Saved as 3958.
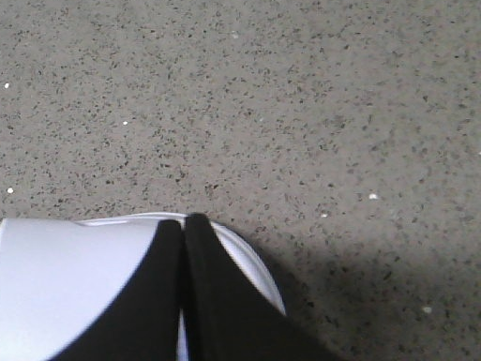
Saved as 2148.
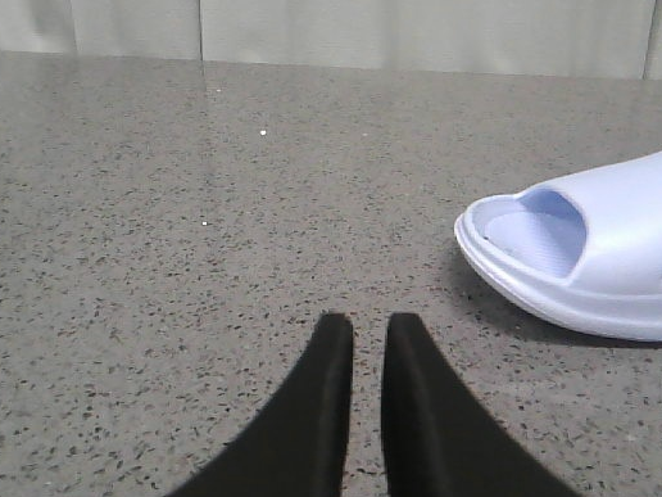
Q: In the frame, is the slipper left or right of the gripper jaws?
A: right
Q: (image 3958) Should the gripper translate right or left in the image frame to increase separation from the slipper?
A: right
